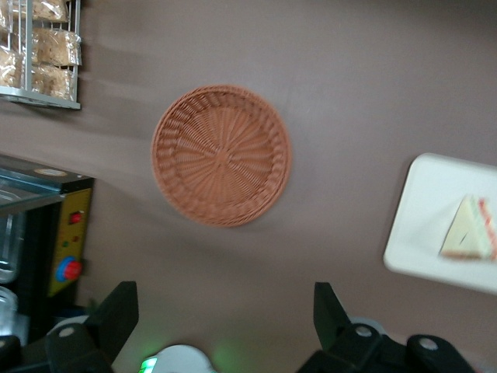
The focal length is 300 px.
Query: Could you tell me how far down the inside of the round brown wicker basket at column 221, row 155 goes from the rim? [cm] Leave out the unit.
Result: 4.4
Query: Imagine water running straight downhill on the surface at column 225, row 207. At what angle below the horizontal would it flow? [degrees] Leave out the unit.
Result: 33
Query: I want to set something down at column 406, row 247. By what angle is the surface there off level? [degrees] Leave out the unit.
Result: 0
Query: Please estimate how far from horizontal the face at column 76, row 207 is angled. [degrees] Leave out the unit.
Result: 89
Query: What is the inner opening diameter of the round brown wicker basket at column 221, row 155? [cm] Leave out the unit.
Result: 27.6
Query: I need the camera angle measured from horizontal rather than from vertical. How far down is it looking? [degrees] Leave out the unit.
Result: 82
